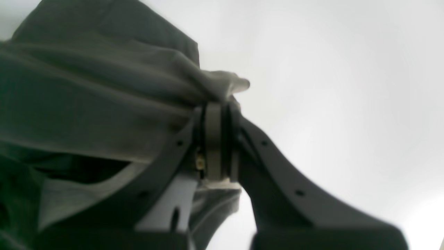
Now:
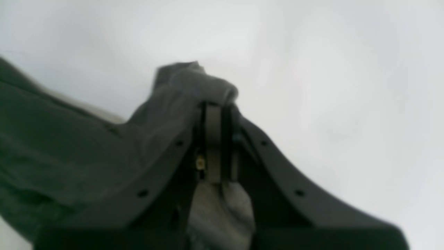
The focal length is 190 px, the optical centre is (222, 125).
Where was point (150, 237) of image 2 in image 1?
on the gripper
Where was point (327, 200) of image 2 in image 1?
on the gripper
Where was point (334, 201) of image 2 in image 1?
on the gripper
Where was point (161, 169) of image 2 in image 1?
on the gripper
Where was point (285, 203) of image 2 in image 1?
on the gripper
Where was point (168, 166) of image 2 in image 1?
on the gripper
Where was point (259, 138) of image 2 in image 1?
on the gripper
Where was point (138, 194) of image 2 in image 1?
on the gripper
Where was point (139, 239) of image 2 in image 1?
on the gripper
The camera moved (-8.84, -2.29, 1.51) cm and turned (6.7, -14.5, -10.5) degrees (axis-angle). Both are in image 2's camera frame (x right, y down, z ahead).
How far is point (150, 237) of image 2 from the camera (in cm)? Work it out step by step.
In image 1: it moves with the camera, so can't triangulate
Depth ≈ 3.9 cm
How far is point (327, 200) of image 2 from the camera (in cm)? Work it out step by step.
In image 1: it moves with the camera, so can't triangulate
Depth ≈ 5.5 cm
